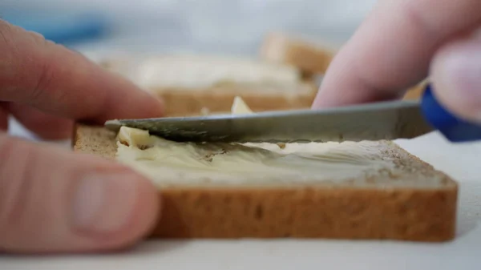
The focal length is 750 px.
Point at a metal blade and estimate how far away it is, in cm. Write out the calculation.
Location: (293, 125)
Edge pixels: (107, 127), (425, 122)
Apparent size = √((425 − 107)² + (127 − 122)²) = 318 px
True size ≈ 9.5 cm
Distance from the camera = focal length × true size ÷ apparent size = 750 × 9.5 ÷ 318 = 22.4 cm
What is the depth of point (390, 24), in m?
0.224
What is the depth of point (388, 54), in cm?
22.6
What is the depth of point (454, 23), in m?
0.211
